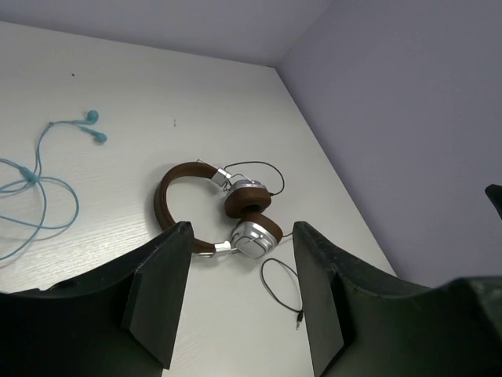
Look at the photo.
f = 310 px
(1) Give the straight-line distance between the brown headband @ <189, 169> and the tool tip.
Solution: 14.6in
